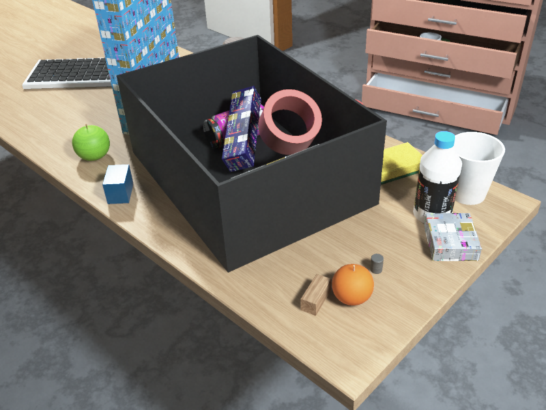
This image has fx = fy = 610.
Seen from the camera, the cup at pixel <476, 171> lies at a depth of 99.5 centimetres.
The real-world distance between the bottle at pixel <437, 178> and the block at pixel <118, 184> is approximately 54.0 centimetres.
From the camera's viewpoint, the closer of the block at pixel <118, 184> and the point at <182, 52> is the block at pixel <118, 184>.
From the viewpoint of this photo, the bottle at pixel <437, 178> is 95.5 centimetres away.
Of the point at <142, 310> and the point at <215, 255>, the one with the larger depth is the point at <142, 310>.
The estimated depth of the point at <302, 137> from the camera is 102.2 centimetres.
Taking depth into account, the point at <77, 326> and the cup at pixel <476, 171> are 118.5 centimetres apart.
